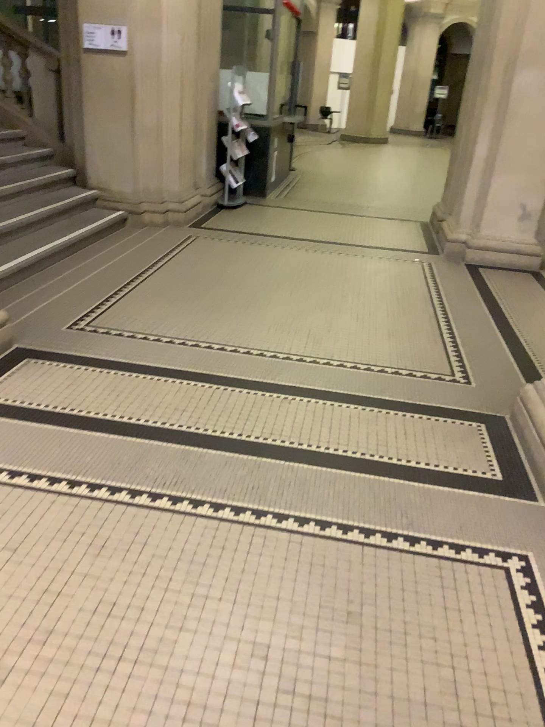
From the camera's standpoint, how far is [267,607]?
1846mm

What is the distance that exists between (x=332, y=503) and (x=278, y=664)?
0.77 metres

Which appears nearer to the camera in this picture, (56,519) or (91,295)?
(56,519)

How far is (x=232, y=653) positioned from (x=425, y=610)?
0.62 metres

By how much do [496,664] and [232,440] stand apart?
53.6 inches

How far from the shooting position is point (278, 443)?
2.69 meters

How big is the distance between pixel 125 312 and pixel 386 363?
173cm

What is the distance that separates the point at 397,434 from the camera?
2.84 meters

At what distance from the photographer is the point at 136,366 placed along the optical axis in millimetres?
3270

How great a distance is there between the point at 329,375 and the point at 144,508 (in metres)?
1.48

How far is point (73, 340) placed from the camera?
351 cm

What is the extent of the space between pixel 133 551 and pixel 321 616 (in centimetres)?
65

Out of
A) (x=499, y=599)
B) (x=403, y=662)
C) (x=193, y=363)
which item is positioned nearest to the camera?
(x=403, y=662)

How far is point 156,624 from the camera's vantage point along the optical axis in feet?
5.74

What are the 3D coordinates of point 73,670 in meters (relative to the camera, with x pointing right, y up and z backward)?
(-0.52, -0.83, -1.60)

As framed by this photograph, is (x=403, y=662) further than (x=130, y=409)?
No

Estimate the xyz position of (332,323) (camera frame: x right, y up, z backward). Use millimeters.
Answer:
(414, 217, -4102)

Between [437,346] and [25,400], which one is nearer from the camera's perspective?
[25,400]

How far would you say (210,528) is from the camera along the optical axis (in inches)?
84.4

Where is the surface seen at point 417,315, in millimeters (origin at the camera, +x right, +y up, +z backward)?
(1071, 296, -4414)

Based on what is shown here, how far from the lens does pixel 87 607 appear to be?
1783 mm

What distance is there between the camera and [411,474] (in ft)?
8.36

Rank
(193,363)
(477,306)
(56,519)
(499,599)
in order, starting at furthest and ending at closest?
(477,306), (193,363), (56,519), (499,599)
